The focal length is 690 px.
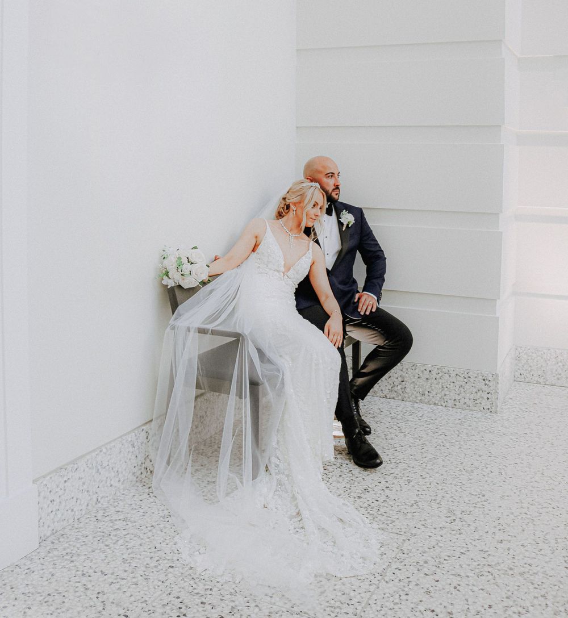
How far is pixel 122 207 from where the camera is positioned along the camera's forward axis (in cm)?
260

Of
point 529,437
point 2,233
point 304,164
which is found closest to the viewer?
point 2,233

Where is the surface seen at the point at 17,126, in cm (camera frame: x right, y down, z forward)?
(-80, -55, 206)

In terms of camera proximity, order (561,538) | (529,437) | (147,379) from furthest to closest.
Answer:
(529,437)
(147,379)
(561,538)

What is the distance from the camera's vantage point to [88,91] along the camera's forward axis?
2.38m

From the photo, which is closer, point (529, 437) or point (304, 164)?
point (529, 437)

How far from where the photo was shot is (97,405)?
2.58 m

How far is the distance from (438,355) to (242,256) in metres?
1.42

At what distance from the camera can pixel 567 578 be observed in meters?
2.16

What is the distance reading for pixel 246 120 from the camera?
3457mm

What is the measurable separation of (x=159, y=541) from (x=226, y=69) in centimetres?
212

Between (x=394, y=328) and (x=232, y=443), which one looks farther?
(x=394, y=328)

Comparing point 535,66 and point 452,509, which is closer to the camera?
point 452,509

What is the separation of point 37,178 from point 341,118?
2231 mm

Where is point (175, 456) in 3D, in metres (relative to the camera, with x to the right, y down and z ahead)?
(-0.43, 0.58, 2.69)

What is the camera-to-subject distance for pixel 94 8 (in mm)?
2383

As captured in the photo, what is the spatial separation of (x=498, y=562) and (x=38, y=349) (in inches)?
65.6

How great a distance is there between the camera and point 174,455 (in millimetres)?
2693

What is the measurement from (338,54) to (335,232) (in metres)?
1.09

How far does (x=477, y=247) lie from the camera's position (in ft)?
12.3

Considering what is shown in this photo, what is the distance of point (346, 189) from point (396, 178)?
0.30 meters

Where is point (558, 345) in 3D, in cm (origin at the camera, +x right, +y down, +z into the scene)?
(171, 23, 429)

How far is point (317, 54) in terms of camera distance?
13.2ft
